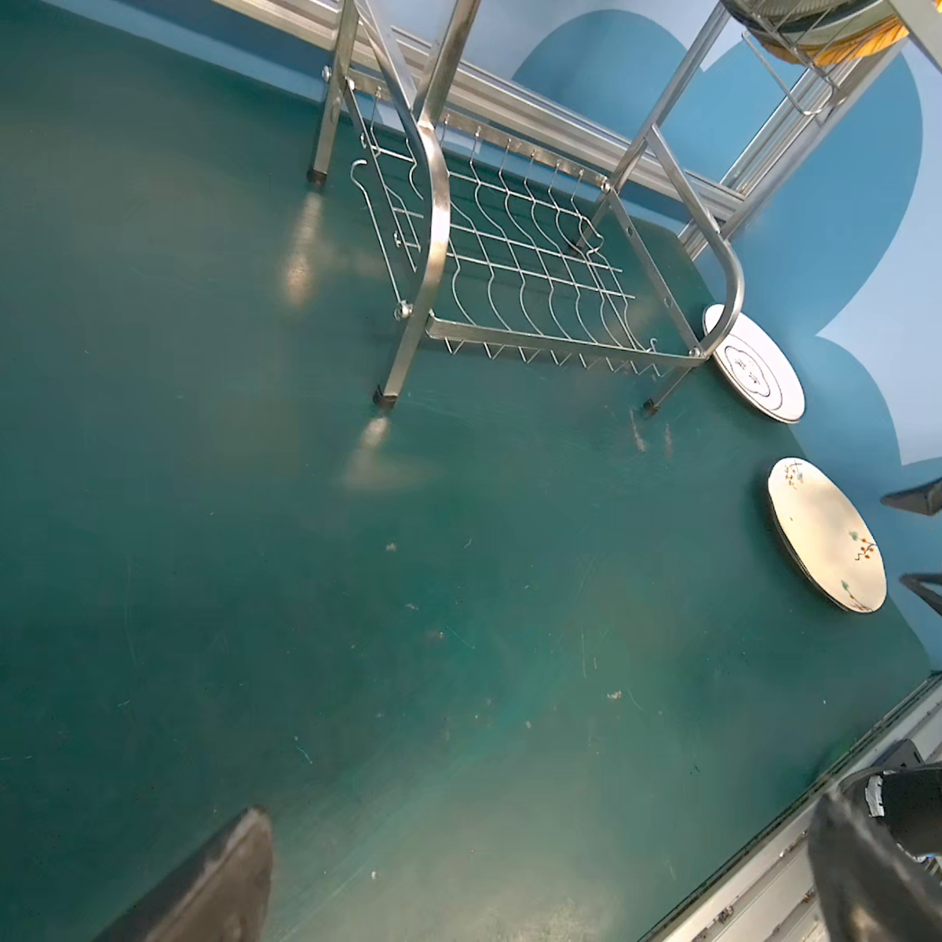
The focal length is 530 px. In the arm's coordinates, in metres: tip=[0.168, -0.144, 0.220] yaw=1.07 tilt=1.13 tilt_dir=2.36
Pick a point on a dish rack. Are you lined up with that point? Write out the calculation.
Dish rack: at (435, 205)
Where the gripper would land if lowered straight down: (298, 876)
Gap right in the picture ~ -0.025 m (measured in the arm's xy plane; from this camera angle, the point appears right of the landing spot)
Gap up in the picture ~ 0.283 m
Picture right, in the arm's axes = (cos(yaw), sin(yaw)) = (cos(1.07), sin(1.07)) = (0.480, 0.877)
Picture up, in the arm's axes = (-sin(yaw), cos(yaw)) = (-0.877, 0.480)
Move = gap right * picture right + gap up * picture up = -0.025 * (0.480, 0.877) + 0.283 * (-0.877, 0.480) = (-0.260, 0.114) m
Goal = tip + move = (0.168, -0.144) + (-0.260, 0.114) = (-0.092, -0.030) m
Length of the move = sqrt((-0.260)**2 + 0.114**2) = 0.284 m
Lined up (within 0.02 m)? 0.284 >= 0.02, so no
